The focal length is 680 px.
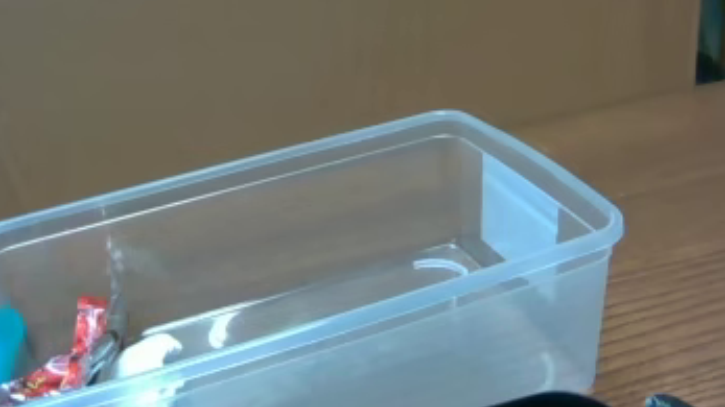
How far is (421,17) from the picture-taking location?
601 millimetres

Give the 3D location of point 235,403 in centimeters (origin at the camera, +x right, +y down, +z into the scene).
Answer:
(-5.2, 8.1, 27.3)

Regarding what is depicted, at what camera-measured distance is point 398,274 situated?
0.467 m

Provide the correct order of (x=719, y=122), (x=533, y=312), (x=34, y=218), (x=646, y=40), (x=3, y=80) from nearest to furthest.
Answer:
(x=533, y=312), (x=34, y=218), (x=3, y=80), (x=719, y=122), (x=646, y=40)

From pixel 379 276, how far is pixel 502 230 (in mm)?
93

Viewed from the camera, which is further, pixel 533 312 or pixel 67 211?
pixel 67 211

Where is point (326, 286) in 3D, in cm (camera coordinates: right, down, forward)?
(-2.5, 5.6, 46.2)

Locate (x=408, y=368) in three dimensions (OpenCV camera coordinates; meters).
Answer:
(0.019, 0.070, 0.293)

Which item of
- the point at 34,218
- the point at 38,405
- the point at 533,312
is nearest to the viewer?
the point at 38,405

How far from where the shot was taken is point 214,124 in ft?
1.956

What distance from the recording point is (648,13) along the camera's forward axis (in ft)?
2.157

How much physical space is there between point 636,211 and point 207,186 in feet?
0.995

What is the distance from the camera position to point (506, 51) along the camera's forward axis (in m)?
0.637

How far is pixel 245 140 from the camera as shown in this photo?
2.003 feet

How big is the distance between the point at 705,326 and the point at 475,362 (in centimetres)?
15.8

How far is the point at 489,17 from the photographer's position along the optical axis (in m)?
0.618

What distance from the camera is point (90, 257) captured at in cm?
41.4

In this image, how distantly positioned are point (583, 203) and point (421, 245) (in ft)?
0.534

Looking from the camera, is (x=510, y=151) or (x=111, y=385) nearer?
(x=111, y=385)

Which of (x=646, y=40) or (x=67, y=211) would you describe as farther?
(x=646, y=40)

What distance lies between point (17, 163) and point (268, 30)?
0.814ft

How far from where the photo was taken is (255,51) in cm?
57.7

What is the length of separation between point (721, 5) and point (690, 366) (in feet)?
1.537
